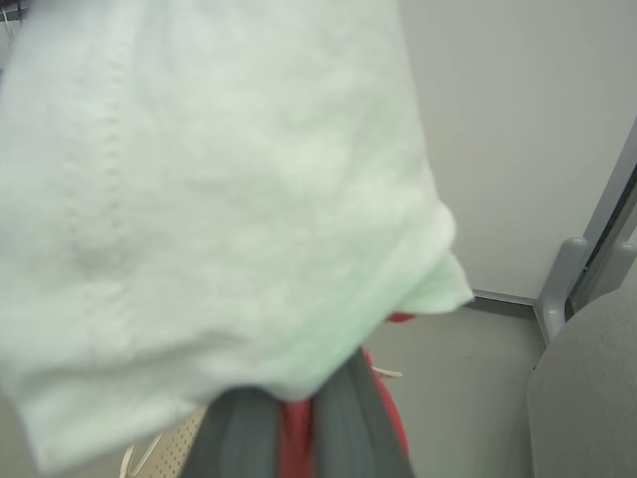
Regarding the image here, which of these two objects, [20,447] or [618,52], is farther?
[20,447]

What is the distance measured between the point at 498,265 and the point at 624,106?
1.087 feet

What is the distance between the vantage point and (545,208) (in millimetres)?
587

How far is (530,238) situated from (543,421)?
33.6cm

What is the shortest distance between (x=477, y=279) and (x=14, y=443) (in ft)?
3.144

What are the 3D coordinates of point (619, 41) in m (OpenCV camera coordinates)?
(0.411, -0.269, 0.435)

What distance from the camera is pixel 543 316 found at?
0.673 m

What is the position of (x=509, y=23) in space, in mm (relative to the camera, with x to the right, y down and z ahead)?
(271, -307, 459)

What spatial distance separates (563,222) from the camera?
593 millimetres

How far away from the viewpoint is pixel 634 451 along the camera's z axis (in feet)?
0.851

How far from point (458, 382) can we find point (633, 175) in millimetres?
459

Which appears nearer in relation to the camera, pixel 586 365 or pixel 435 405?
pixel 586 365

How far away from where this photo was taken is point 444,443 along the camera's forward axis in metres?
0.542

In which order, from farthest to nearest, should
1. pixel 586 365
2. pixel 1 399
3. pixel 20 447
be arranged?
1. pixel 1 399
2. pixel 20 447
3. pixel 586 365

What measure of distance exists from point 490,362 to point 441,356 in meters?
0.094

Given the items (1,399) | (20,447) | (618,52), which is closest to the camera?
(618,52)

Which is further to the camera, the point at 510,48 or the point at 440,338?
the point at 440,338

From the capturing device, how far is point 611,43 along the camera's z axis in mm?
439

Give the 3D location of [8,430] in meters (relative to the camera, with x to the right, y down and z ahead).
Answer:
(-0.588, 0.366, 0.553)

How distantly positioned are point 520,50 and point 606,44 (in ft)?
0.353

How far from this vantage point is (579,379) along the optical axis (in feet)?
1.184

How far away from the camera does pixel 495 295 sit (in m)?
0.720

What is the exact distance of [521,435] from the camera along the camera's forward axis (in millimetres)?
548
